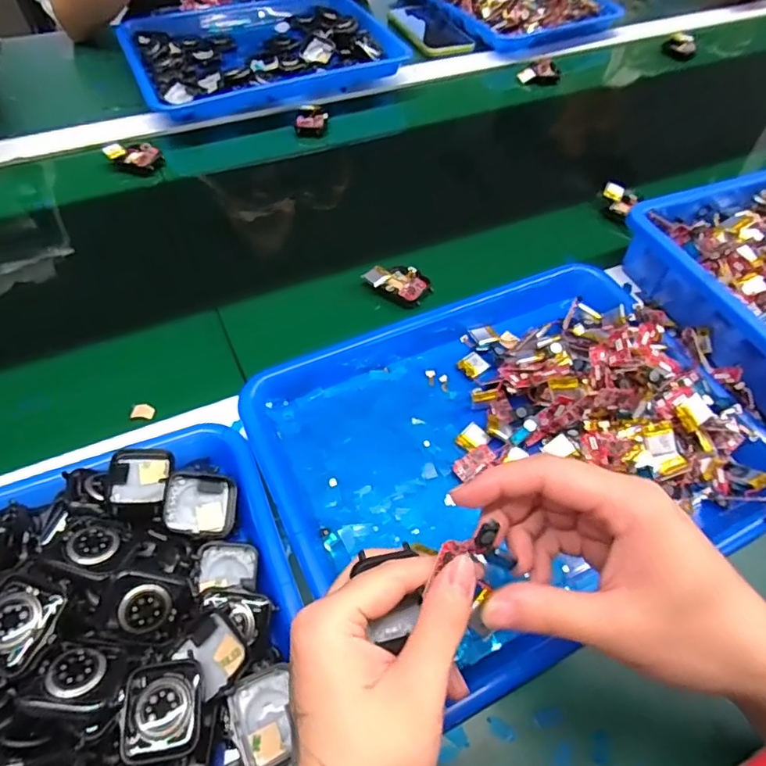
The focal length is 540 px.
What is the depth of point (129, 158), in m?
0.582
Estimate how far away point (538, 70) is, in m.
0.746
